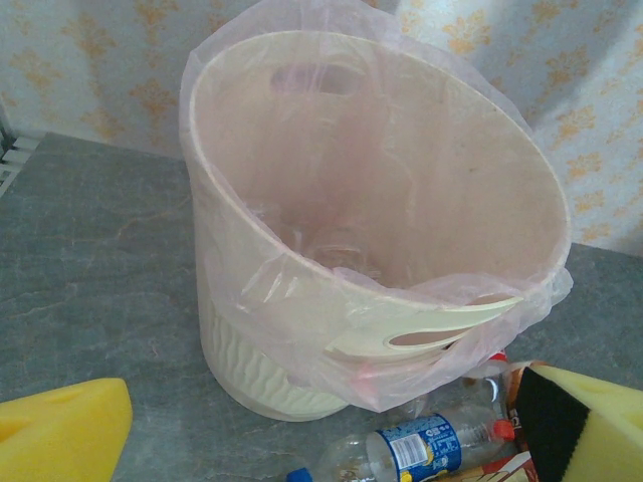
1. Needed: the hand-frame displacement taking the fingertips to the blue-label bottle near <422, 447>. A rough figure will do.
right 10 centimetres; down 27 centimetres; forward 19 centimetres
2. Find the depth of the bin near <231, 300>. A rough figure will do.
roughly 19 centimetres
3. Should the end effector go left or right so it's aligned with the bin near <231, 300>?
left
